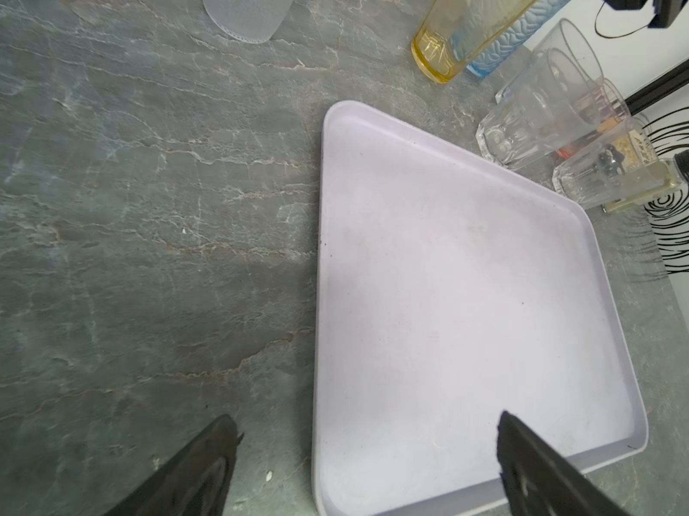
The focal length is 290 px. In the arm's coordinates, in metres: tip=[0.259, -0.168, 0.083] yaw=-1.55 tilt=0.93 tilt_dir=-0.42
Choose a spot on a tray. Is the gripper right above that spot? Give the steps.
Tray: at (467, 316)
Going straight down, the gripper lands at: (293, 408)
Error right in the picture ≈ 0.139 m
Error up in the picture ≈ 0.058 m
Picture right, in the arm's axes = (cos(yaw), sin(yaw)) = (cos(-1.55), sin(-1.55)) = (0.021, -1.000)
Picture up, in the arm's axes = (-sin(yaw), cos(yaw)) = (1.000, 0.021)
Move = error right × picture right + error up × picture up = 0.139 × (0.021, -1.000) + 0.058 × (1.000, 0.021) = (0.061, -0.138) m
New position = tip + move = (0.259, -0.168) + (0.061, -0.138) = (0.320, -0.306) m
Length of the move = √(0.061² + (-0.138)²) = 0.151 m
Lined up (within 0.02 m)? 0.151 ≥ 0.02, so no
